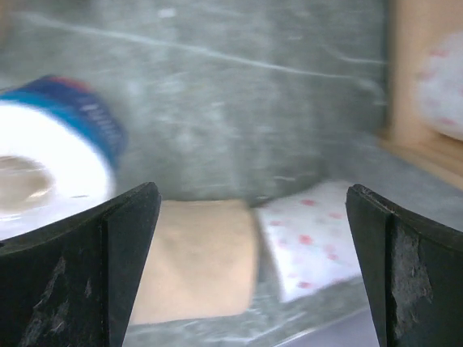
Scanning the picture left to right like English text, which would you reach first, the tan roll @ x=200, y=269 or the printed white roll @ x=58, y=156? Answer: the printed white roll
Facing the same way as the lens, would the printed white roll @ x=58, y=156 be off to your right or left? Answer: left
